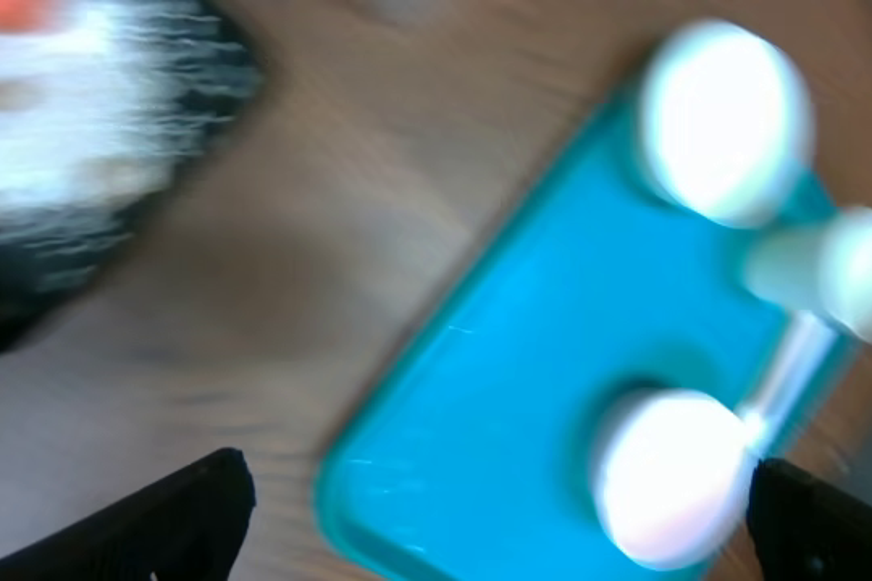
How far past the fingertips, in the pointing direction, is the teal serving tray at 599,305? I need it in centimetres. 25.0
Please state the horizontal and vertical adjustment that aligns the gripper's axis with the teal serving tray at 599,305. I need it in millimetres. right by 67, down by 96
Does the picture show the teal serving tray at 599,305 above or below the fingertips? above
